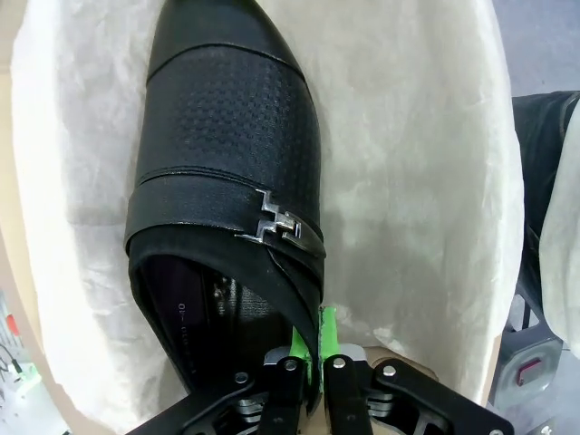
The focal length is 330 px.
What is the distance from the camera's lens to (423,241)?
22.0 cm

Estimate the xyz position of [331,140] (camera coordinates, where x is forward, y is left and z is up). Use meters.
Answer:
(0.220, -0.034, 0.060)

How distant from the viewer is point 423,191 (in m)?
0.212

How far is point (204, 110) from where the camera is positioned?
5.02 inches

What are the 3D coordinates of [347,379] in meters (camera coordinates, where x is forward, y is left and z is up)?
(0.093, -0.020, -0.046)

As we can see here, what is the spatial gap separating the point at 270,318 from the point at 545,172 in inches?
13.47

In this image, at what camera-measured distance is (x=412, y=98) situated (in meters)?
0.197

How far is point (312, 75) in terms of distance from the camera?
0.694 ft

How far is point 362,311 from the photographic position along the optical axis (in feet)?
0.795

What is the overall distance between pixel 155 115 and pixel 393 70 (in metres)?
0.157

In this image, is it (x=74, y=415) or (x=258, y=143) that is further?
(x=74, y=415)

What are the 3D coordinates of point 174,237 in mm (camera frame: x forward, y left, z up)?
(108, 36, -3)

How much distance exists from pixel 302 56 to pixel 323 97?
3.3 cm

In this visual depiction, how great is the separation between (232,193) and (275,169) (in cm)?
2.3

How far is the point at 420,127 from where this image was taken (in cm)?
19.9

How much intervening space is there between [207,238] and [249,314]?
0.149 feet

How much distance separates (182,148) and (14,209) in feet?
0.980

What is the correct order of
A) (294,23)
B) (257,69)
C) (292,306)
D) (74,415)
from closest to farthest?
(292,306) → (257,69) → (294,23) → (74,415)

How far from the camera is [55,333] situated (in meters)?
0.241

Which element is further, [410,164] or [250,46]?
[410,164]

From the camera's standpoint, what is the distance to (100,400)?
0.627 feet

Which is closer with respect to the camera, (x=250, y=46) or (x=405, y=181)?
(x=250, y=46)

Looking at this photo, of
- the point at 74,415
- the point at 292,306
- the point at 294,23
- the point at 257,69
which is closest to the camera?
the point at 292,306
